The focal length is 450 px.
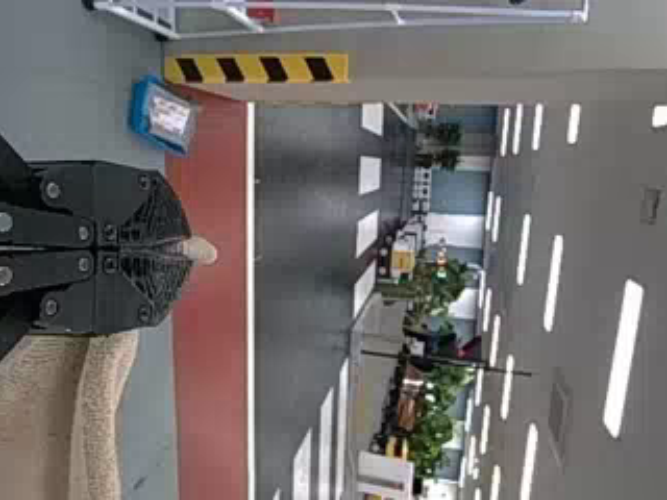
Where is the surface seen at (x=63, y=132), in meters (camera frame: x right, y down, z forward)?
(-0.864, -0.378, 1.446)

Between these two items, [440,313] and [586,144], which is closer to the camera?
[586,144]

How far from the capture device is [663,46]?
143.2 centimetres

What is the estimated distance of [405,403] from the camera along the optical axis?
1146.7 centimetres

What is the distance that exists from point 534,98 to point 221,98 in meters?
1.598

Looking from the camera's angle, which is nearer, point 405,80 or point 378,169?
point 405,80

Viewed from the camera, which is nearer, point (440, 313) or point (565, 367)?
point (565, 367)

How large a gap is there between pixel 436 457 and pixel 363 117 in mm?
7289

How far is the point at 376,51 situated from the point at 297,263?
249.5 centimetres

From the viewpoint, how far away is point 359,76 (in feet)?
5.691

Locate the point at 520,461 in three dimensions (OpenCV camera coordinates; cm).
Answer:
(276.3, 313.5, 661.1)

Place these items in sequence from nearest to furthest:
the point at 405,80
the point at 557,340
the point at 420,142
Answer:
the point at 405,80, the point at 557,340, the point at 420,142

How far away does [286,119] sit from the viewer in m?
3.435

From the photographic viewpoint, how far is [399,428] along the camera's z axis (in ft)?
33.044

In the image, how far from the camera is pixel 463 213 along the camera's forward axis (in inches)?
563.47

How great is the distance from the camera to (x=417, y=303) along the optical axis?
873.3 centimetres

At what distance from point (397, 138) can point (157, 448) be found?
28.592 ft

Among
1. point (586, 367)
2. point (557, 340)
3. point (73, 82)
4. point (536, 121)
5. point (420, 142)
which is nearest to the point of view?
point (73, 82)

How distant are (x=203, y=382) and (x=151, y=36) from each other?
1734mm

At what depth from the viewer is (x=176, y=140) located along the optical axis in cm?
183.9

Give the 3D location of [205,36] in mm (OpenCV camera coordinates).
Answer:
(-508, -848, 1784)

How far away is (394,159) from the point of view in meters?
9.774

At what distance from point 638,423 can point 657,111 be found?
88.82 inches
